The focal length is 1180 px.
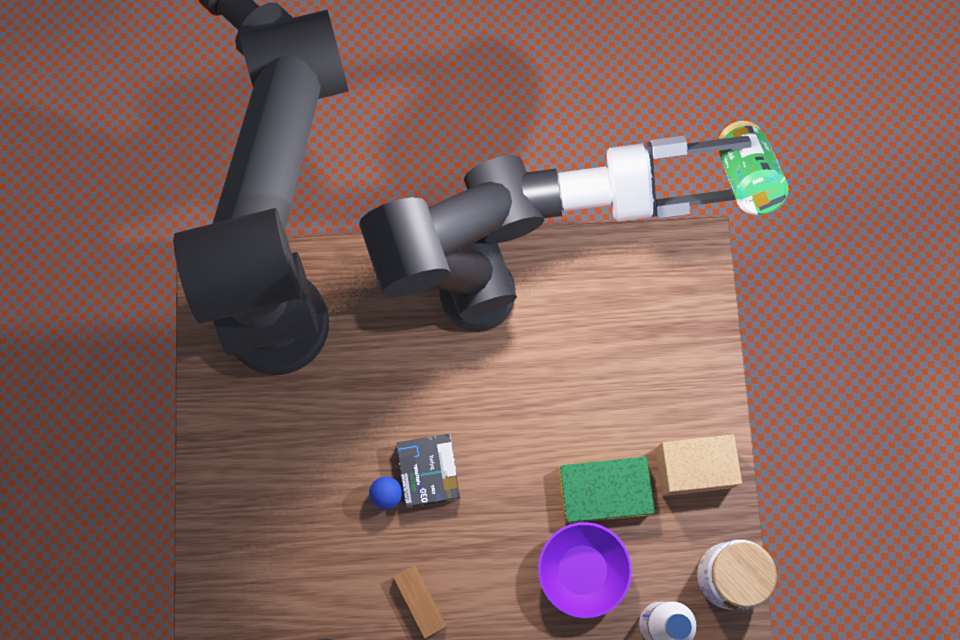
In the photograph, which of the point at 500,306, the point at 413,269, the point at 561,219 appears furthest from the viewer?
the point at 561,219

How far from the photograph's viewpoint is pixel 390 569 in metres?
1.531

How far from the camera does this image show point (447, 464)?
1.537 m

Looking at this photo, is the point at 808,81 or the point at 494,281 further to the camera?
the point at 808,81

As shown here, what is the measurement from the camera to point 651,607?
1477 millimetres

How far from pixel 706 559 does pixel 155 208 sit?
1.344 metres

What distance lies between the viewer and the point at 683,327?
1608 mm

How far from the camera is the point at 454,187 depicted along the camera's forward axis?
91.65 inches

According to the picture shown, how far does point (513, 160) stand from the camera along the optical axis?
1455mm

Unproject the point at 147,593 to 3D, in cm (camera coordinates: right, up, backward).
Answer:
(-60.6, -49.8, -214.4)

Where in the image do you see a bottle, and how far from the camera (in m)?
(667, 622), 1.386 m

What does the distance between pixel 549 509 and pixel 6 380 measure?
121.0cm

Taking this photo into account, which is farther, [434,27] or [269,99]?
[434,27]

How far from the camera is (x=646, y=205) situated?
145.4 centimetres

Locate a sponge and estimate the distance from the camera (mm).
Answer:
(606, 490), 1527 mm

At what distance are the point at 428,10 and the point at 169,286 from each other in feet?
2.519

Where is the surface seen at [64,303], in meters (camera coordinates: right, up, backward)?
(-0.801, 0.032, -2.268)

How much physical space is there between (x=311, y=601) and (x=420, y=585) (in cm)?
14.4

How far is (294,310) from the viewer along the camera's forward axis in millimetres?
1444
